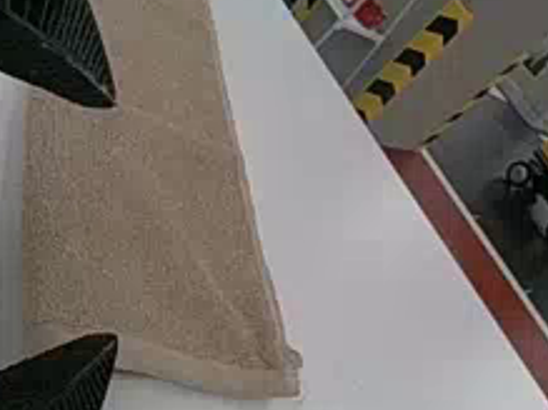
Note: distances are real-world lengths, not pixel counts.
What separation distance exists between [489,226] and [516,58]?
1.02 metres

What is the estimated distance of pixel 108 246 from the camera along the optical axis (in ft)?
1.03

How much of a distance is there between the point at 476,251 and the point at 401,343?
101.69 inches

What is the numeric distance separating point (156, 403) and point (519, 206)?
4046mm

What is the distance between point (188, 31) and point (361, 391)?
364mm

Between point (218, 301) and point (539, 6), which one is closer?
point (218, 301)

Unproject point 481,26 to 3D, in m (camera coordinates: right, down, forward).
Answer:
(0.905, -0.780, 2.308)

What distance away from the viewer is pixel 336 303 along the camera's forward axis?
419mm

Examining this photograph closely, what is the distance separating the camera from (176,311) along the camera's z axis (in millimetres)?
314

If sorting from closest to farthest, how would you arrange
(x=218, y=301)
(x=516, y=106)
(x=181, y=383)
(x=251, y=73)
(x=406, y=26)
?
(x=181, y=383)
(x=218, y=301)
(x=251, y=73)
(x=406, y=26)
(x=516, y=106)

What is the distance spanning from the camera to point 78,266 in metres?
0.29

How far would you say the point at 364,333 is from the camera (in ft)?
1.36

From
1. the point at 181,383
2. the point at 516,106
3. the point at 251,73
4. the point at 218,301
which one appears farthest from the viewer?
the point at 516,106

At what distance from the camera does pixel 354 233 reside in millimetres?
500

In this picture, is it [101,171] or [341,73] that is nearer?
[101,171]

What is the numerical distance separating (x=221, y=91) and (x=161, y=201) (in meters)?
0.17

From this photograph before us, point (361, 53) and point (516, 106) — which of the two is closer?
point (361, 53)

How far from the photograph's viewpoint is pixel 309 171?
52.1cm

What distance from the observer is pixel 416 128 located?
9.374 ft

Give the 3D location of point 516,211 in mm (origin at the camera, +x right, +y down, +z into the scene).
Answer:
(1749, 45, 3774)

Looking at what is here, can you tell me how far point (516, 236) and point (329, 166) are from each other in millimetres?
3261

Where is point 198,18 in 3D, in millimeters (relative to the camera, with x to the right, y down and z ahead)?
(-74, -187, 558)

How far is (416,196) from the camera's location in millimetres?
2783
